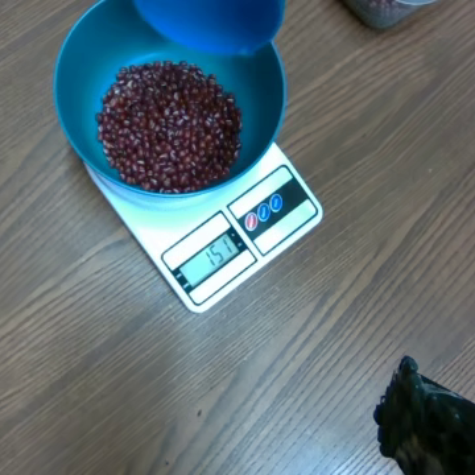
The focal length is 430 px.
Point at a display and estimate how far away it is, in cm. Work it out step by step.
Location: (209, 259)
Edge pixels: (185, 278), (232, 242)
Size in pixels = √((232 - 185)² + (278 - 242)²) = 59 px
True size ≈ 5.2 cm
Depth = focal length × true size / size in pixels = 430 × 5.2 / 59 = 37.9 cm
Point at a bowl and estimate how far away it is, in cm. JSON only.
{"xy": [112, 41], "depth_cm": 34.5}
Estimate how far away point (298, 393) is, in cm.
37.7
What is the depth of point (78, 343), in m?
0.371
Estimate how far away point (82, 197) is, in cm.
39.3
